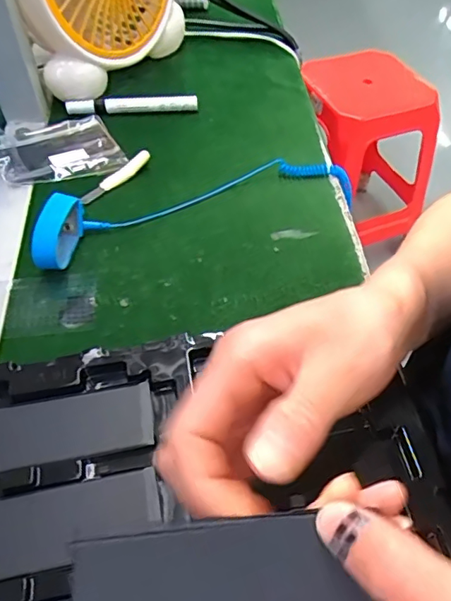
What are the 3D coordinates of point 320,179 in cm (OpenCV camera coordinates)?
(9.6, -12.2, 51.3)

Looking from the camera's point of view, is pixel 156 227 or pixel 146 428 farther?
pixel 156 227

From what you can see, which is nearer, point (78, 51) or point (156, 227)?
point (156, 227)

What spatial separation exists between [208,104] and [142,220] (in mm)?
205

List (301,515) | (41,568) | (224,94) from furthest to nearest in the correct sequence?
(224,94) > (41,568) > (301,515)

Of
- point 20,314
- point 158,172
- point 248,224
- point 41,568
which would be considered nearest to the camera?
point 41,568

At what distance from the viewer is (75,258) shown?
45.2 centimetres

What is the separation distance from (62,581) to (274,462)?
16.2cm

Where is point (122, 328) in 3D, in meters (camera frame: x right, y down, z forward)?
(-0.079, 0.022, 0.402)

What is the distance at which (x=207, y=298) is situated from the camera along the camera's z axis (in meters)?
0.420

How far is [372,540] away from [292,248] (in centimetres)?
32.6

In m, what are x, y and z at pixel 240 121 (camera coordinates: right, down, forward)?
(0.018, -0.202, 0.587)

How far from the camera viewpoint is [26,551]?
0.271 m

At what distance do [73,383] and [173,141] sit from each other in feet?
1.063

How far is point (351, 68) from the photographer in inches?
48.89

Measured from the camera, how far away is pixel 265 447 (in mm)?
172

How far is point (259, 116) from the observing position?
0.590 m

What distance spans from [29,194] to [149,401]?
27.6 cm

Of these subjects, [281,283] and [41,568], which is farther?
[281,283]

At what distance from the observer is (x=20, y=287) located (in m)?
0.426

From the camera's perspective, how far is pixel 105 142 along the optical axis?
0.544 meters

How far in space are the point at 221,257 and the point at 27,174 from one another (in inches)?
8.24

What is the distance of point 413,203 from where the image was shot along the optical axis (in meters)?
1.347
